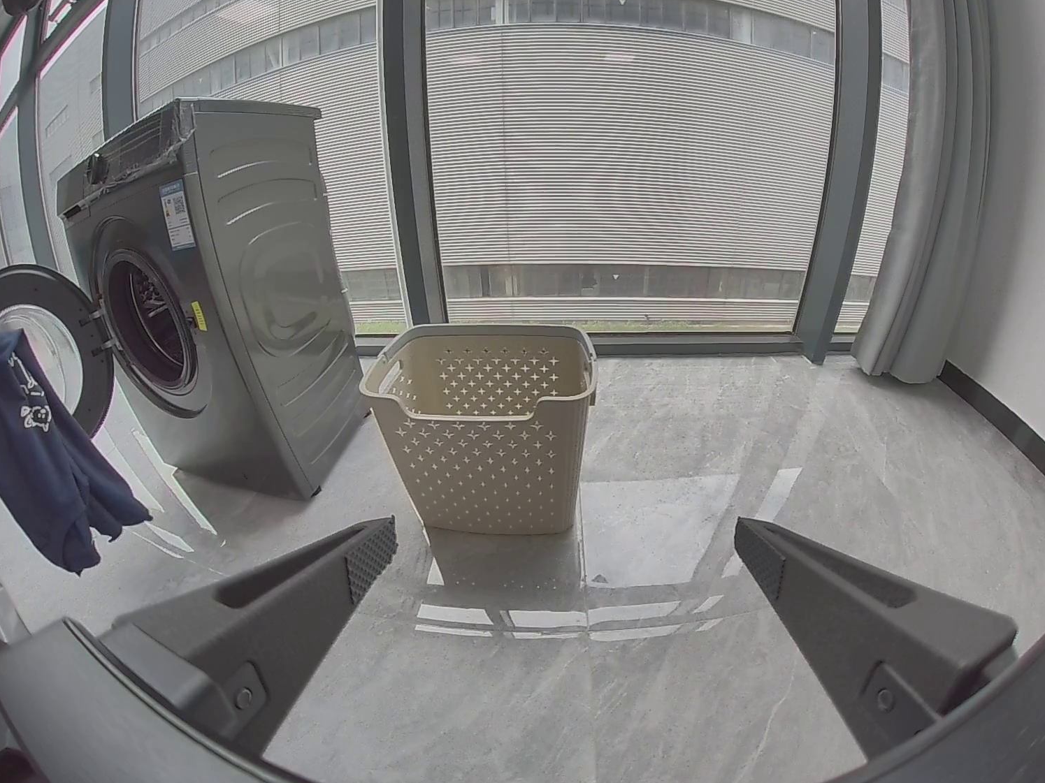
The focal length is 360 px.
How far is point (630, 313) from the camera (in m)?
1.36
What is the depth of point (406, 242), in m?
1.06
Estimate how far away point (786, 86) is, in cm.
96.9
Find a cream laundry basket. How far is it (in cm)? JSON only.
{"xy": [426, 386], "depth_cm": 76.2}
